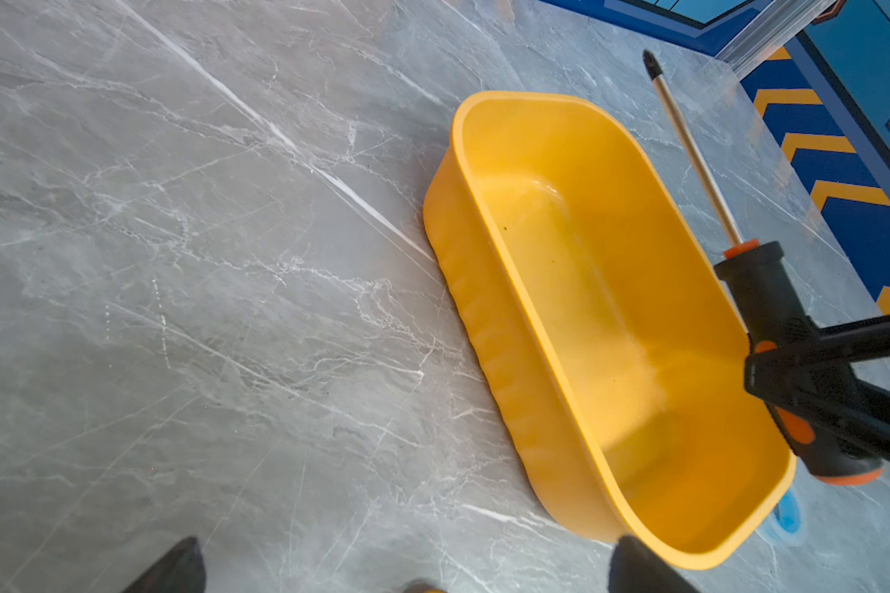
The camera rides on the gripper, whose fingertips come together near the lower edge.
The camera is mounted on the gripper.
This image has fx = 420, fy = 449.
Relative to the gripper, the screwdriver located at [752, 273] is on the right.
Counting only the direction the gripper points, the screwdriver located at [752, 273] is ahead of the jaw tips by 11.0 cm.
